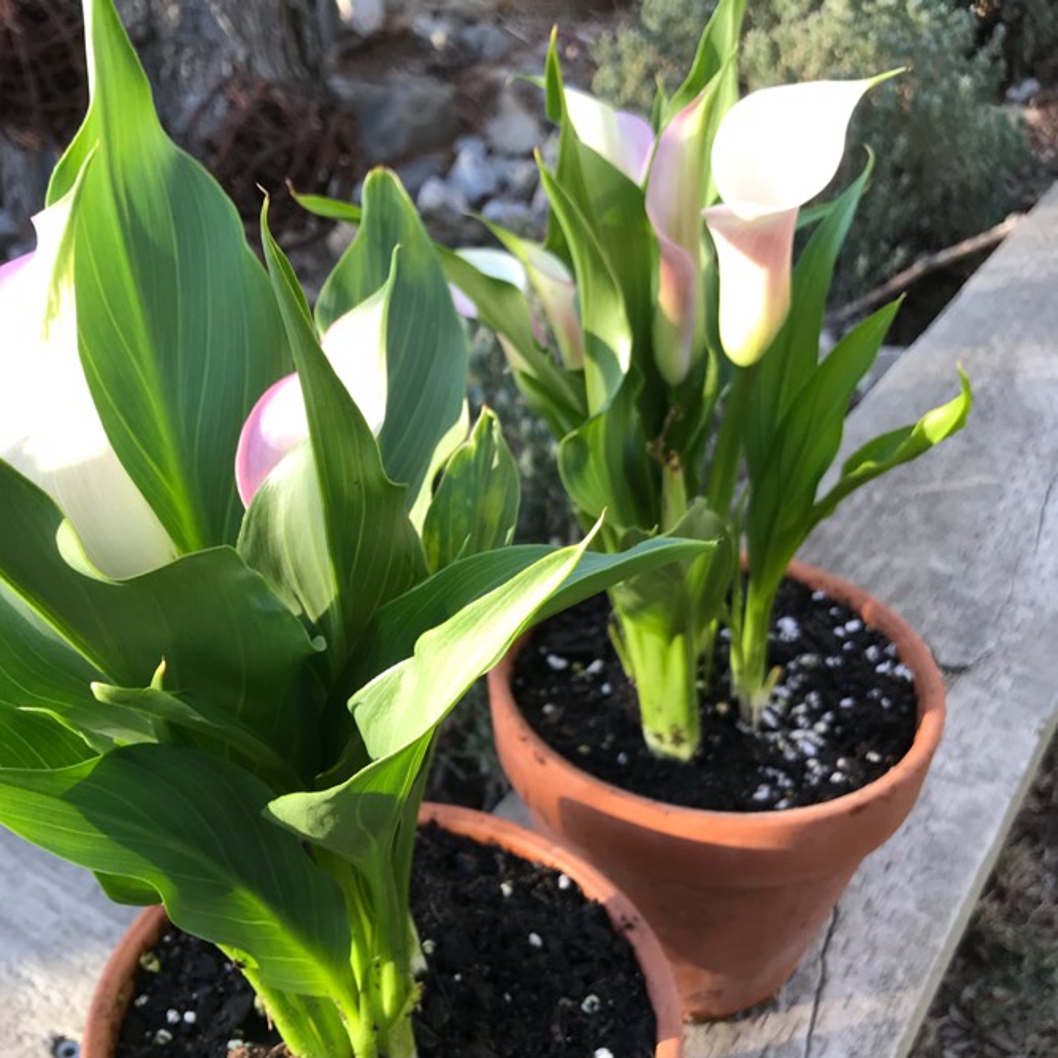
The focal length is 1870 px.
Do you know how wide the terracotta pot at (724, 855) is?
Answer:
0.162 m
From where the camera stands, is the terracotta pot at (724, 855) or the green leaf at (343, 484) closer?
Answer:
The green leaf
